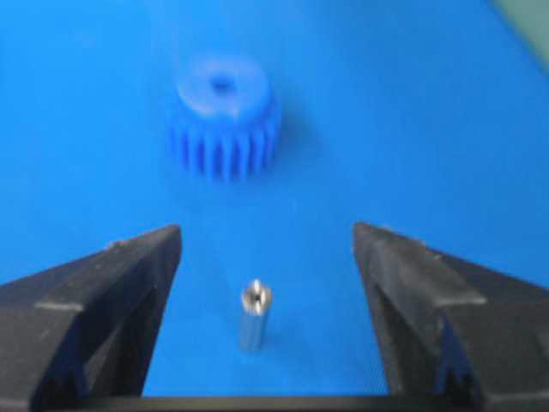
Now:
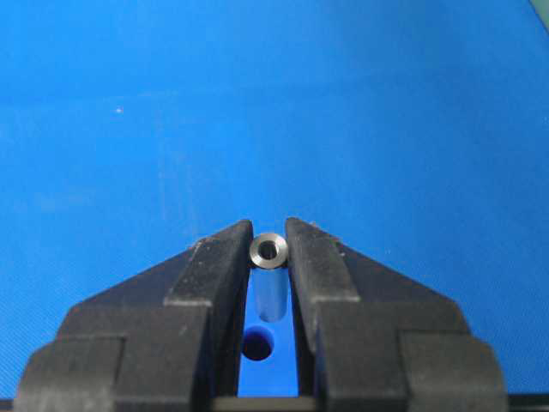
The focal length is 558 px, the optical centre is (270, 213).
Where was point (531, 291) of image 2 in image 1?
[436, 95]
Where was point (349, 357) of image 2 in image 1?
on the gripper
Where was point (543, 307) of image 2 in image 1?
[445, 104]
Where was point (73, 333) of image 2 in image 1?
on the gripper
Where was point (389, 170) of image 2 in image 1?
[327, 25]
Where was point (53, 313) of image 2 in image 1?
[64, 102]
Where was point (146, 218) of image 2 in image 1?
[136, 49]
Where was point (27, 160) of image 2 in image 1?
[41, 15]
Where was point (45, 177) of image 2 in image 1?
[55, 25]
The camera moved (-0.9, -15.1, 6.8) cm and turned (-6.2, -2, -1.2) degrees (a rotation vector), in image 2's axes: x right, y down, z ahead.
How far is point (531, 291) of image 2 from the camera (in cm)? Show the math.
Match in image 1: (436, 95)
Lens distortion: small
Without the rotation = (436, 95) rotated by (6.2, 2, 1.2) degrees = (466, 32)
Parallax in y = 32 - 291 = -259 px
Pixels from centre = 32 - 213 = -181 px
Depth = (focal length * move down - pixels from centre * move ahead) / parallax = (558 * (-15.1) - (-181) * 6.8) / (-259) = (-8425.8 - (-1230.8)) / (-259) = -7195 / (-259) = 27.8 cm
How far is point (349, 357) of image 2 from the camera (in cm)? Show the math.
Match in image 1: it moves with the camera, so can't triangulate
Estimated depth: about 7.4 cm
